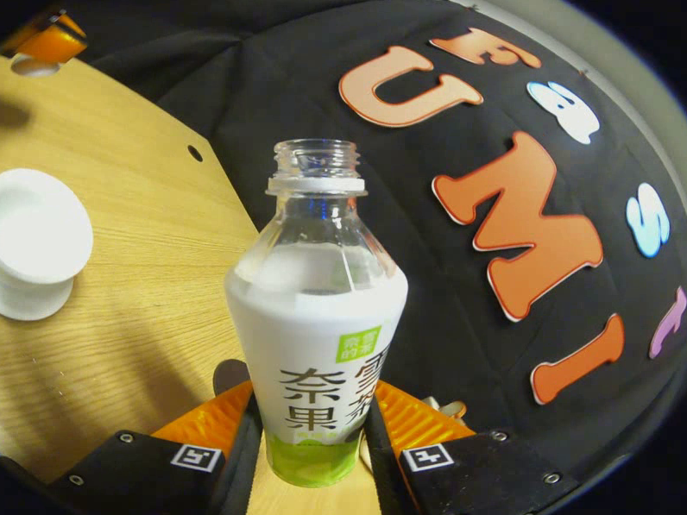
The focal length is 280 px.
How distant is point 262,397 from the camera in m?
0.09

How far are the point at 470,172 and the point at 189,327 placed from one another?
55.2cm

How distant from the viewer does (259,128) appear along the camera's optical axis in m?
0.57

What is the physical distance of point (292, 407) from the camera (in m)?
0.08

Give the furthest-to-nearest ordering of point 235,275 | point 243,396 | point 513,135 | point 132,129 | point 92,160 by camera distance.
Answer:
point 513,135
point 132,129
point 92,160
point 243,396
point 235,275

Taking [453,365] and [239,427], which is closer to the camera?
[239,427]

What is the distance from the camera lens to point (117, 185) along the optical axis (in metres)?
0.26

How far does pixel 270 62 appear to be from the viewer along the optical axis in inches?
21.46

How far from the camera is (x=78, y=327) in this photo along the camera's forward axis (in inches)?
5.39

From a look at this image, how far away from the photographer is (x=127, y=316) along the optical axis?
7.66 inches

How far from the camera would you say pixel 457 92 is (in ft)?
1.63

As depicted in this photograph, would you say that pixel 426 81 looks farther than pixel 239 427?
Yes

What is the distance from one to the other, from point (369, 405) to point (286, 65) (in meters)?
0.80

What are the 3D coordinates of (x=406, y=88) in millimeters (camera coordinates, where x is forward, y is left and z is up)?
(519, -162, 445)

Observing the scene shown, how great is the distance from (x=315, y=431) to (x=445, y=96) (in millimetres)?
691

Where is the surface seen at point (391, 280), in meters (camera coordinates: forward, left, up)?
(0.077, -0.014, -0.007)

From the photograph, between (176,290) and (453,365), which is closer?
(176,290)

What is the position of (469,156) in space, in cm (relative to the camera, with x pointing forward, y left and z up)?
(48.2, -25.8, 22.8)

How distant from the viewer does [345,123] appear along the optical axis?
532 millimetres

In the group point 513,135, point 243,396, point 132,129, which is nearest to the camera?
point 243,396

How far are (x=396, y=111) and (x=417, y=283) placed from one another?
1.355 feet

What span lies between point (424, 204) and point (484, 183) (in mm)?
137

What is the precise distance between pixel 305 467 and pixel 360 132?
0.60m
